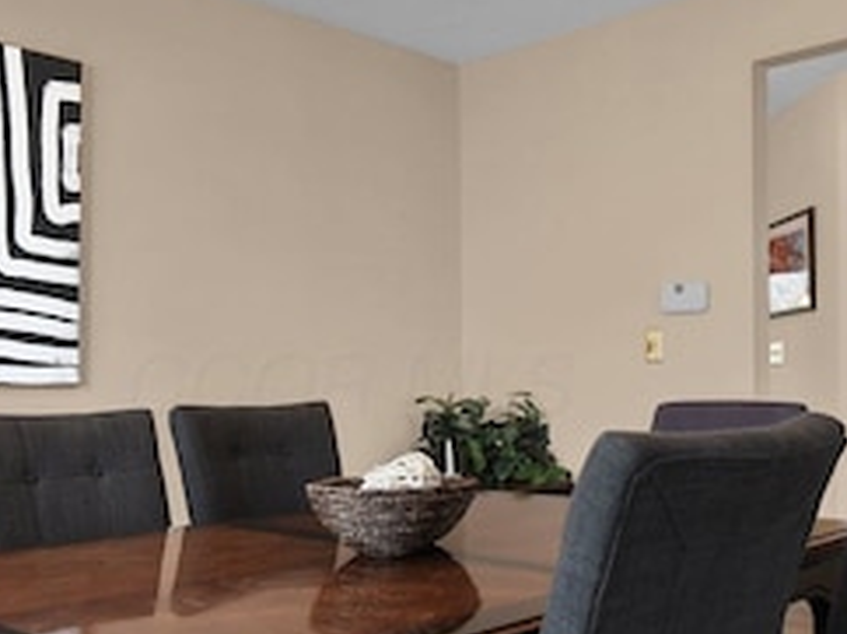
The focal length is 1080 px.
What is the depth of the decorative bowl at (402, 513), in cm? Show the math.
Edge pixels: (307, 496), (476, 497)
Physical size ≈ 27.3 cm
Size in pixels = √((476 − 307)² + (497 − 496)²) = 169 px
Depth = focal length × physical size / size in pixels = 1080 × 27.3 / 169 = 174.5 cm
